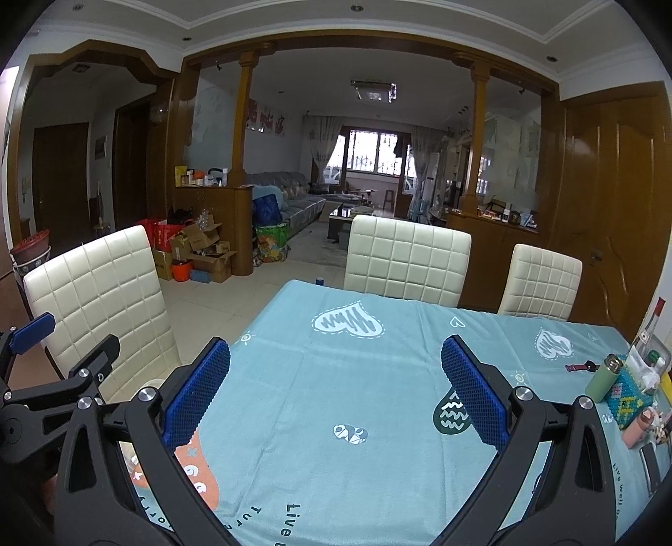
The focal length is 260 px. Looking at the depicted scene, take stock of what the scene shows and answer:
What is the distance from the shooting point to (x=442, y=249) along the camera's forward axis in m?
0.771

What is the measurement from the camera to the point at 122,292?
19.20 inches

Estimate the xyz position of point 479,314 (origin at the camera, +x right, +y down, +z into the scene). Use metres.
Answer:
(0.422, 0.132, 0.671)

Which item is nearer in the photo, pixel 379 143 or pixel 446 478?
pixel 446 478

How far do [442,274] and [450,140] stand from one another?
4.751 meters

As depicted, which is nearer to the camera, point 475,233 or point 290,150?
point 475,233

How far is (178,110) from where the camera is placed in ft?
6.276

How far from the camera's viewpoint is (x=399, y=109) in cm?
418.8

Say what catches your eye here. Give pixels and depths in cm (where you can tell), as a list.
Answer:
- green bottle (605, 378)
- blue tablecloth (357, 378): 43.7 cm
- beaded box (630, 399)
- pink cup (639, 426)
- dark key fob (582, 368)

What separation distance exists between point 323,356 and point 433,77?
353.9 cm

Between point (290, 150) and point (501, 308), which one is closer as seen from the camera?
point (501, 308)

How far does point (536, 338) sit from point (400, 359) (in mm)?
450

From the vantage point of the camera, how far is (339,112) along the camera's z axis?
4.753m

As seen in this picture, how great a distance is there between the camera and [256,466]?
10.10 inches

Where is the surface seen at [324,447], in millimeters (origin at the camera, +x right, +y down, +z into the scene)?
(-15, 249, 301)

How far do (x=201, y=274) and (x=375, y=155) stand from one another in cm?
406.9

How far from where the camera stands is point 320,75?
298.1 cm

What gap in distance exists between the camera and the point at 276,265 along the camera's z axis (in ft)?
8.984
